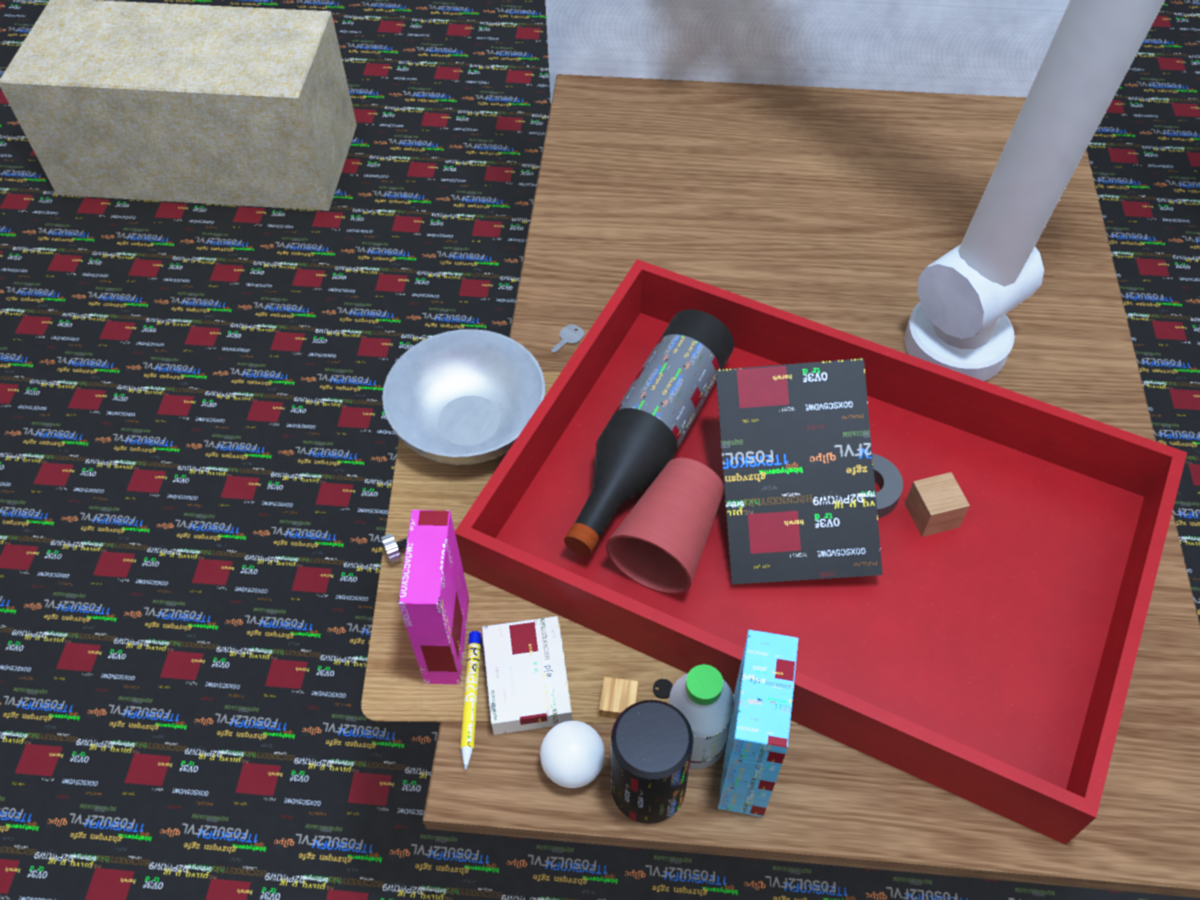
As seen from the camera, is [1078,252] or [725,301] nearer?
[725,301]

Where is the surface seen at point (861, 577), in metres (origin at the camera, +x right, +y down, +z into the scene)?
(0.258, 0.126, 1.118)

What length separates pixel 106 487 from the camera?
2.054 metres

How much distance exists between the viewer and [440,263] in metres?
2.373

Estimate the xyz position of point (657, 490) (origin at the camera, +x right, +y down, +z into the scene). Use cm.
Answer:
(5.5, 3.9, 108.8)

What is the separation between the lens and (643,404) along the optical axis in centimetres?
114.9

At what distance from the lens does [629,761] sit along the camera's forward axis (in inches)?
35.13

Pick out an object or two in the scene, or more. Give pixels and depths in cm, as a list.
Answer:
- key [569, 337]: 130.4 cm
- box [526, 675]: 103.4 cm

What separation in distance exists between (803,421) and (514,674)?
0.370 metres

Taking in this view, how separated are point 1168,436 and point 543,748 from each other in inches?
62.90

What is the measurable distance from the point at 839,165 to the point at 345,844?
119.8cm

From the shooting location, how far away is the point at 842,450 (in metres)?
1.104

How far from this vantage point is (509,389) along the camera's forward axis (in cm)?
124.7

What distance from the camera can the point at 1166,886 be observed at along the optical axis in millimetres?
953

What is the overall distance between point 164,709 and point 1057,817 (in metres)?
1.386

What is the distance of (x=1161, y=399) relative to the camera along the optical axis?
2.151 meters

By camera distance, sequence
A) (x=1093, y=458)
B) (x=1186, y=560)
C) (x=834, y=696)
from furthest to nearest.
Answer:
(x=1186, y=560) → (x=1093, y=458) → (x=834, y=696)
